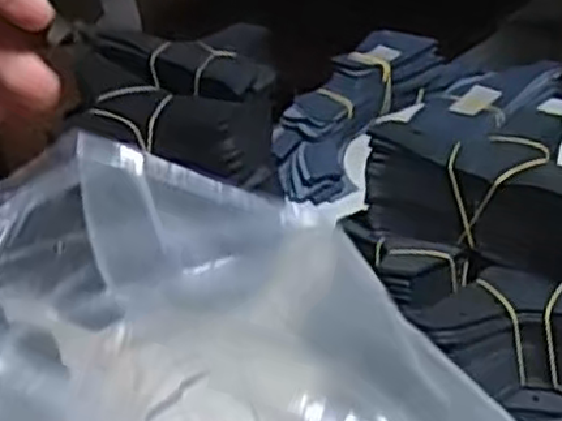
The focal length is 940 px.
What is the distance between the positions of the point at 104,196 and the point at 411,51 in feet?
2.129

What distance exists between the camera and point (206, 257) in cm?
27.0

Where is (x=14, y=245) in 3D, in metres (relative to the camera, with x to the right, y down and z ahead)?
(-0.077, 0.010, 0.278)

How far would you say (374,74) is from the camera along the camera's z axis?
844 mm

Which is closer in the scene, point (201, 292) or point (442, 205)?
point (201, 292)

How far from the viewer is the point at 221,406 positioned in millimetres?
355

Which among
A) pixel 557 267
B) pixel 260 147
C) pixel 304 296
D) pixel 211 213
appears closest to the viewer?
pixel 211 213

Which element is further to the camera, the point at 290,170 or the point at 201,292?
the point at 290,170

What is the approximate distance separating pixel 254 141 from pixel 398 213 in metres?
0.113

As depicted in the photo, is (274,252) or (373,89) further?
(373,89)

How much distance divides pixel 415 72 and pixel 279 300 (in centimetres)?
61.8

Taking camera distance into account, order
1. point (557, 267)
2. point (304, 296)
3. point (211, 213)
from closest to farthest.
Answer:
point (211, 213), point (304, 296), point (557, 267)

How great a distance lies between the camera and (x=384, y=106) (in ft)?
2.866

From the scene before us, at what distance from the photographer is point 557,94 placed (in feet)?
3.028

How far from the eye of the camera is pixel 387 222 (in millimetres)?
522

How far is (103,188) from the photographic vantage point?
10.33 inches

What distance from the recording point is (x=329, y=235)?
28.2 centimetres

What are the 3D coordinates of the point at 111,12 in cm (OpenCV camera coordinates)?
(-48.6, -57.0, 273.4)

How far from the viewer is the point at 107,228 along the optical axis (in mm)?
263

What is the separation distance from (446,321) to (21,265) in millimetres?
230

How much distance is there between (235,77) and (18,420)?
34.5 cm

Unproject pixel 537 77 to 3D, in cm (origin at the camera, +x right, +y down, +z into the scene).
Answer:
(25.0, -13.0, 89.6)

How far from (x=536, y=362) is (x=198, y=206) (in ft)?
0.855
